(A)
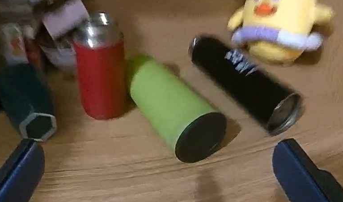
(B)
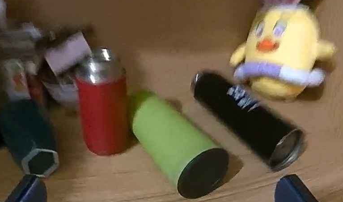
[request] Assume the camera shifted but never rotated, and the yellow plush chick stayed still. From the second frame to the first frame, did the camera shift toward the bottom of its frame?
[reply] yes
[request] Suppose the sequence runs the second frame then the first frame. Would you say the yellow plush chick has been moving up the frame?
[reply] yes
